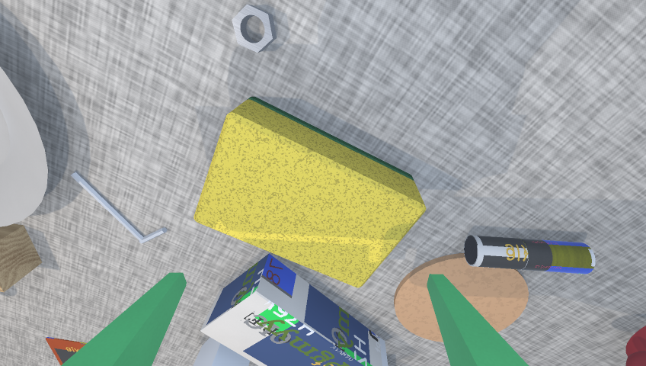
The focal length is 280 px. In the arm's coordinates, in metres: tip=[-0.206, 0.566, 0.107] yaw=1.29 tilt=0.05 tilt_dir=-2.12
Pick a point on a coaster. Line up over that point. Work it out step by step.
Coaster: at (476, 284)
Spot straight below the gripper: (311, 239)
Error right in the picture: about 0.107 m
Error up in the picture: about -0.059 m
Picture right, in the arm's axes = (cos(yaw), sin(yaw)) = (cos(1.29), sin(1.29)) = (0.277, 0.961)
Picture up, in the arm's axes = (-sin(yaw), cos(yaw)) = (-0.961, 0.277)
Move = error right * picture right + error up * picture up = 0.107 * (0.277, 0.961) + (-0.059) * (-0.961, 0.277) = (0.086, 0.086) m
Target = tip + move = (-0.206, 0.566) + (0.086, 0.086) = (-0.120, 0.652) m
Length of the move = sqrt(0.086^2 + 0.086^2) = 0.122 m
Already lined up (within 0.02 m)? 0.122 >= 0.02, so no
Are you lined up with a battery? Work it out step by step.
Battery: at (529, 255)
Spot straight below the gripper: (311, 239)
Error right in the picture: about 0.122 m
Error up in the picture: about -0.020 m
Picture right, in the arm's axes = (cos(yaw), sin(yaw)) = (cos(1.29), sin(1.29)) = (0.277, 0.961)
Picture up, in the arm's axes = (-sin(yaw), cos(yaw)) = (-0.961, 0.277)
Move = error right * picture right + error up * picture up = 0.122 * (0.277, 0.961) + (-0.020) * (-0.961, 0.277) = (0.053, 0.112) m
Target = tip + move = (-0.206, 0.566) + (0.053, 0.112) = (-0.153, 0.678) m
Length of the move = sqrt(0.053^2 + 0.112^2) = 0.124 m
Lined up (within 0.02 m)? 0.124 >= 0.02, so no
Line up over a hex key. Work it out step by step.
Hex key: at (115, 211)
Spot straight below the gripper: (311, 239)
Error right in the picture: about -0.132 m
Error up in the picture: about -0.010 m (measured parallel to the ground, though from here the point appears above the landing spot)
Picture right, in the arm's axes = (cos(yaw), sin(yaw)) = (cos(1.29), sin(1.29)) = (0.277, 0.961)
Picture up, in the arm's axes = (-sin(yaw), cos(yaw)) = (-0.961, 0.277)
Move = error right * picture right + error up * picture up = -0.132 * (0.277, 0.961) + (-0.010) * (-0.961, 0.277) = (-0.027, -0.130) m
Target = tip + move = (-0.206, 0.566) + (-0.027, -0.130) = (-0.233, 0.436) m
Length of the move = sqrt((-0.027)^2 + (-0.130)^2) = 0.133 m
Already lined up (within 0.02 m)? 0.133 >= 0.02, so no
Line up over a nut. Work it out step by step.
Nut: at (242, 30)
Spot straight below the gripper: (311, 239)
Error right in the picture: about -0.031 m
Error up in the picture: about 0.093 m
Picture right, in the arm's axes = (cos(yaw), sin(yaw)) = (cos(1.29), sin(1.29)) = (0.277, 0.961)
Picture up, in the arm's axes = (-sin(yaw), cos(yaw)) = (-0.961, 0.277)
Move = error right * picture right + error up * picture up = -0.031 * (0.277, 0.961) + 0.093 * (-0.961, 0.277) = (-0.098, -0.004) m
Target = tip + move = (-0.206, 0.566) + (-0.098, -0.004) = (-0.304, 0.562) m
Length of the move = sqrt((-0.098)^2 + (-0.004)^2) = 0.098 m
Already lined up (within 0.02 m)? 0.098 >= 0.02, so no
